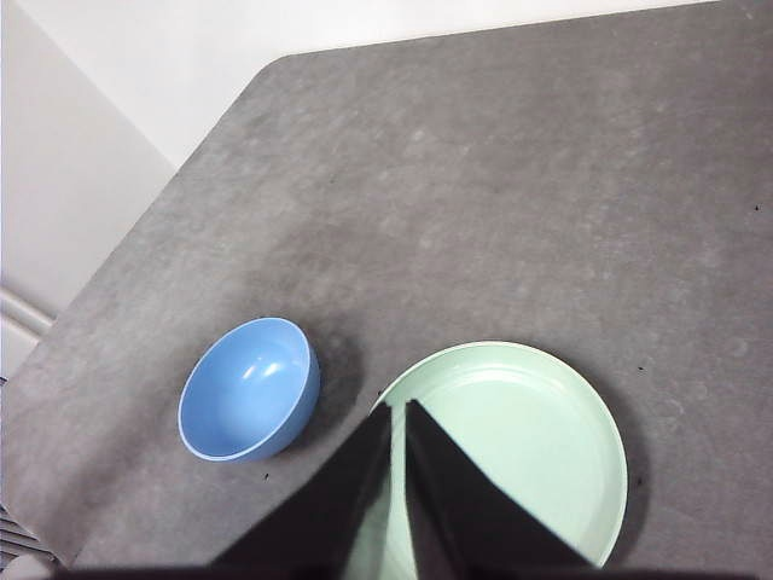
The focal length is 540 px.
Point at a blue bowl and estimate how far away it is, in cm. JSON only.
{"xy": [248, 388], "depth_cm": 53.0}
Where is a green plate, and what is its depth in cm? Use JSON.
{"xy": [519, 435], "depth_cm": 40.6}
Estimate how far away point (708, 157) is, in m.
0.478
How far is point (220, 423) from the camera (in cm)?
50.4
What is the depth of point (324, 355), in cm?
53.3
